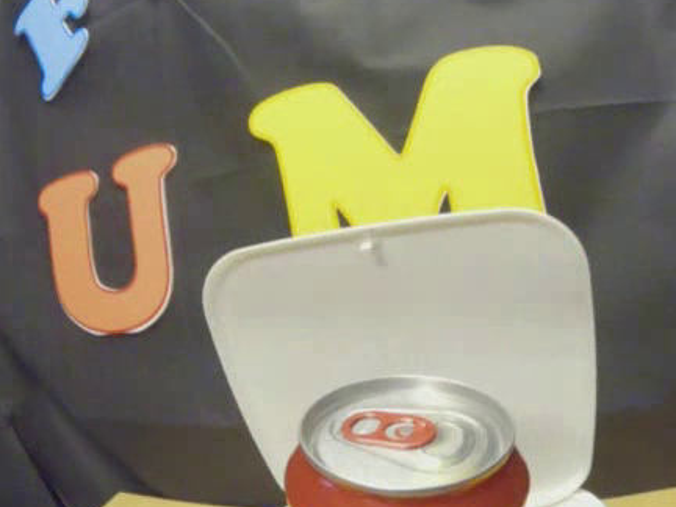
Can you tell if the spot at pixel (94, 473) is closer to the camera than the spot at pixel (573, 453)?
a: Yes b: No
b
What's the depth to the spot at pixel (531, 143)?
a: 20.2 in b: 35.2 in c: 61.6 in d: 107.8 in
a
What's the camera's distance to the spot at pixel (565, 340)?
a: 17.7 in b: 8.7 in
b
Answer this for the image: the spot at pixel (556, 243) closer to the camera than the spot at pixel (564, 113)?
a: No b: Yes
b
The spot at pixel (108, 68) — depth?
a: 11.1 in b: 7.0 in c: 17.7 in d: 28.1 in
d
